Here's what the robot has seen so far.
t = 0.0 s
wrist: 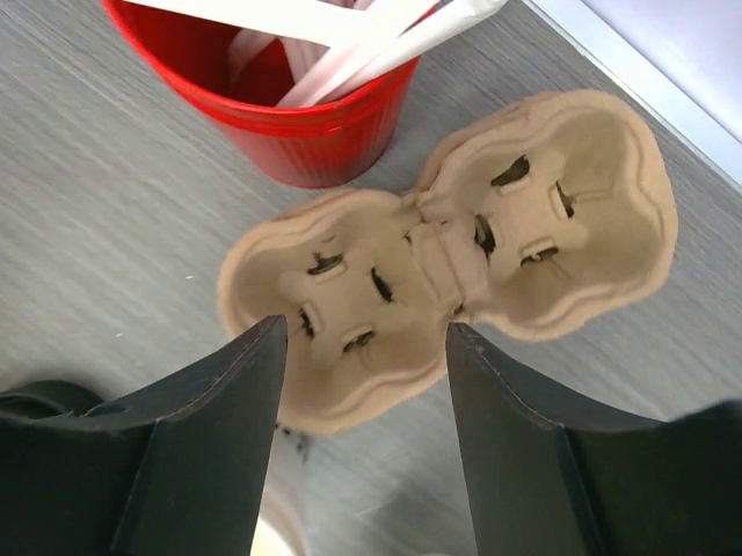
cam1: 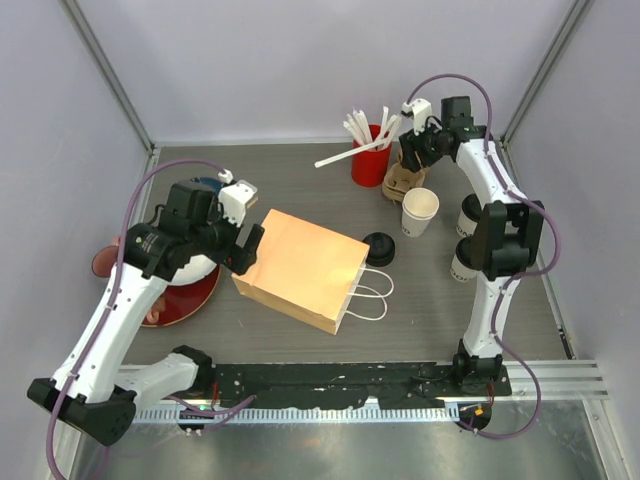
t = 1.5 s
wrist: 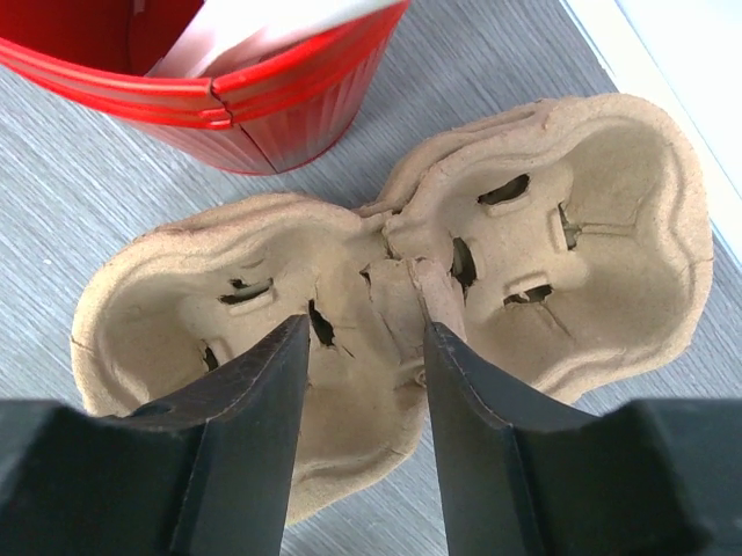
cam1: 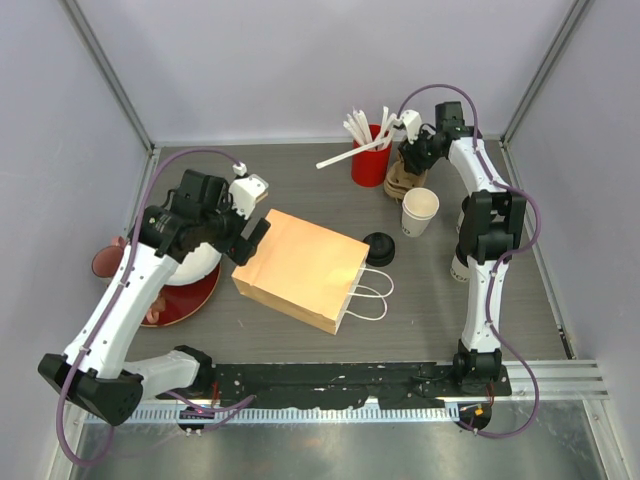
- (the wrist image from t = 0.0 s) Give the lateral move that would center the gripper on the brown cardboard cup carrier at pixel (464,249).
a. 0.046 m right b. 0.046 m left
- a
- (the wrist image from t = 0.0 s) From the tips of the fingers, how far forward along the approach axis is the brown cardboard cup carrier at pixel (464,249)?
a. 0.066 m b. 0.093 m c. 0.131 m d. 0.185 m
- a
